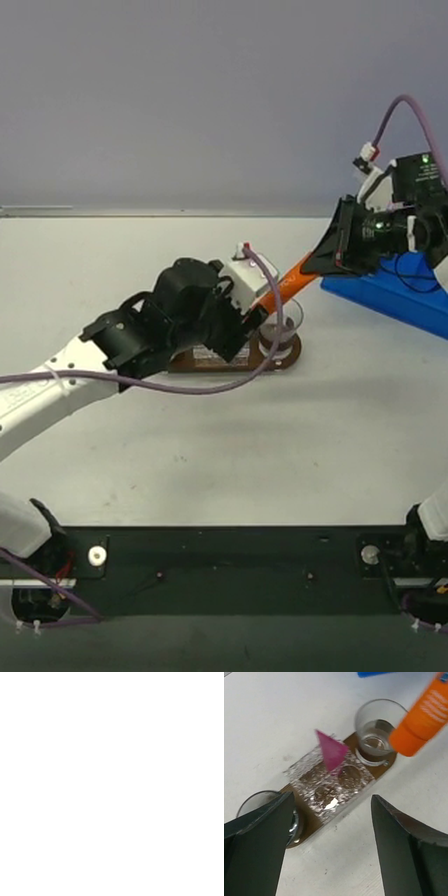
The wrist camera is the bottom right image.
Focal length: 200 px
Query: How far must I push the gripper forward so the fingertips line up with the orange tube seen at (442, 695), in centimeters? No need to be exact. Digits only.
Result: 4
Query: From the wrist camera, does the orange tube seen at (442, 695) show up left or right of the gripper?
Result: right
